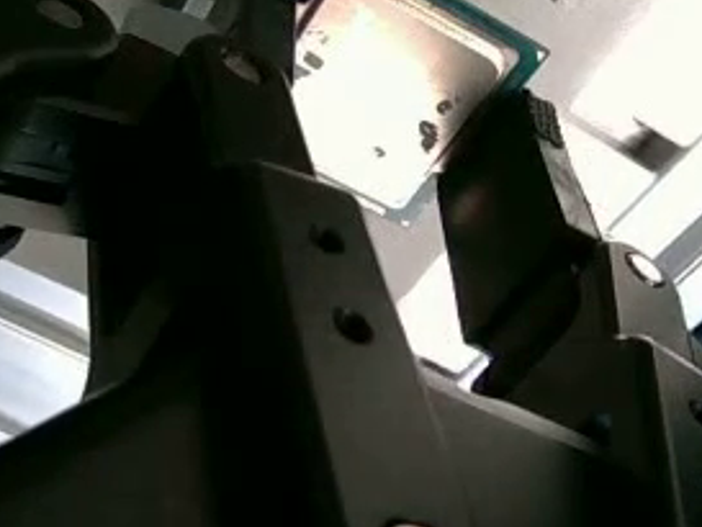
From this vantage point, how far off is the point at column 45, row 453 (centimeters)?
7.0 centimeters.
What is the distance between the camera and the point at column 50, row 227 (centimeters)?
10.9 centimeters.
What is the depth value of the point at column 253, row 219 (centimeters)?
8.8 centimeters.
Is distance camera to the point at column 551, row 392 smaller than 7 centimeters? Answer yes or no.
No.
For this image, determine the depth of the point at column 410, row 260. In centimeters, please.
22.5 centimeters.
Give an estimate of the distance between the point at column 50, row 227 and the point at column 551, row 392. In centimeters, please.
5.8 centimeters.
